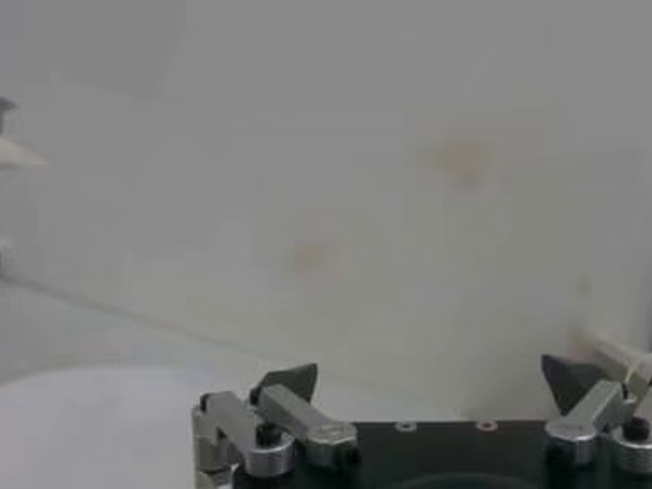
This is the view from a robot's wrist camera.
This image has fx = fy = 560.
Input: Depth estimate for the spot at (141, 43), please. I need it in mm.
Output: 727 millimeters.
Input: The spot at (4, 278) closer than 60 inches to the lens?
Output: Yes.
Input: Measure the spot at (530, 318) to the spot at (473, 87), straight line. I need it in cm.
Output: 31.8 centimeters.
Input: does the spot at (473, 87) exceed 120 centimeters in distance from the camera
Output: No.
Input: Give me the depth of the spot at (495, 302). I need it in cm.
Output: 72.6 centimeters.
